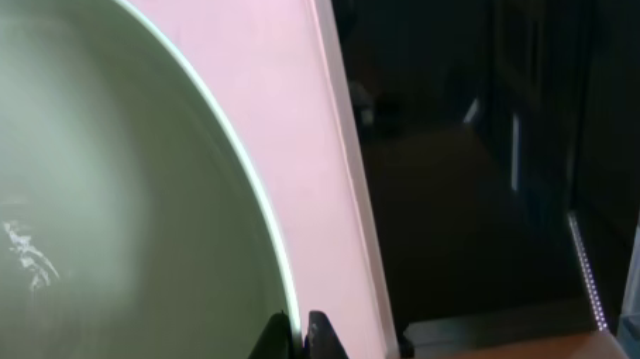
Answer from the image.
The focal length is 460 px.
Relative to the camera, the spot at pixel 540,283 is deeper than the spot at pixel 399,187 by 11.7 inches.
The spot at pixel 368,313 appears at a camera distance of 33.5 inches.
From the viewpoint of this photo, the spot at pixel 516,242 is 41.5 inches away.
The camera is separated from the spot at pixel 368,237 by 30.1 inches.
